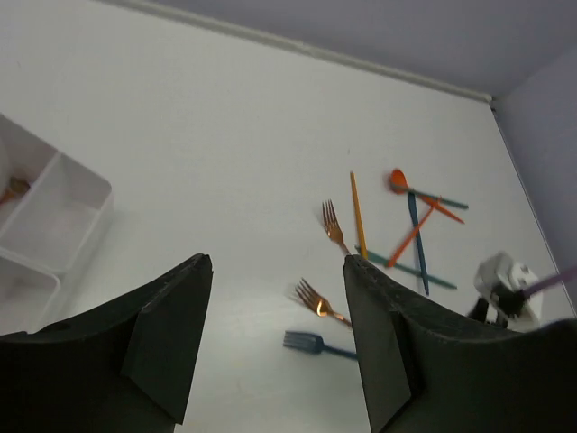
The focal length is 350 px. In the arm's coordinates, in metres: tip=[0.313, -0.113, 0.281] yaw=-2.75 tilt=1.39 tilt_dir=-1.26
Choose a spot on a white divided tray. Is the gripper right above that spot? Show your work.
White divided tray: pixel (52, 229)
Spot straight below the gripper: (183, 346)
Error right in the picture ≈ -0.143 m
Error up in the picture ≈ 0.102 m
Picture right, in the arm's axes = (cos(yaw), sin(yaw)) = (cos(-2.75), sin(-2.75)) = (-0.924, -0.382)
Picture up, in the arm's axes = (-sin(yaw), cos(yaw)) = (0.382, -0.924)
Move = error right × picture right + error up × picture up = -0.143 × (-0.924, -0.382) + 0.102 × (0.382, -0.924) = (0.171, -0.040) m
New position = tip + move = (0.313, -0.113) + (0.171, -0.040) = (0.484, -0.153) m
Length of the move = √(0.171² + (-0.040)²) = 0.176 m
Lined up (within 0.02 m)? 0.176 ≥ 0.02, so no
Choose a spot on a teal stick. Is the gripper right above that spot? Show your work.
Teal stick: pixel (411, 271)
Spot straight below the gripper: (183, 346)
Error right in the picture ≈ 0.317 m
Error up in the picture ≈ 0.124 m
Picture right, in the arm's axes = (cos(yaw), sin(yaw)) = (cos(-2.75), sin(-2.75)) = (-0.924, -0.382)
Picture up, in the arm's axes = (-sin(yaw), cos(yaw)) = (0.382, -0.924)
Move = error right × picture right + error up × picture up = 0.317 × (-0.924, -0.382) + 0.124 × (0.382, -0.924) = (-0.246, -0.236) m
New position = tip + move = (0.313, -0.113) + (-0.246, -0.236) = (0.067, -0.349) m
Length of the move = √((-0.246)² + (-0.236)²) = 0.341 m
Lined up (within 0.02 m)? 0.341 ≥ 0.02, so no
